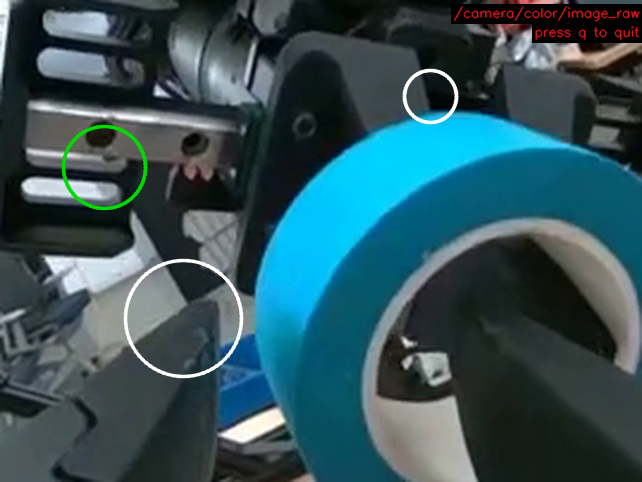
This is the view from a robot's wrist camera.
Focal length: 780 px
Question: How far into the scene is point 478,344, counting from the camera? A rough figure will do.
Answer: 96 millimetres

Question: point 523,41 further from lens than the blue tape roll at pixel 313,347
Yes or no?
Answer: yes

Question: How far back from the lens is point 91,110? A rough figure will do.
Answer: 156 millimetres

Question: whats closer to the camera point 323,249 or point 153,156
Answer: point 323,249

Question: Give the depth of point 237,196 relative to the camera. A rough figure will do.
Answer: 173 millimetres

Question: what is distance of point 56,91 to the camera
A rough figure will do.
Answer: 157 millimetres

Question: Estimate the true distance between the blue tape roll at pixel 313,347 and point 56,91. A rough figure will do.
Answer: 92 millimetres

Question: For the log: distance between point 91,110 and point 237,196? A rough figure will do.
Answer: 38 millimetres

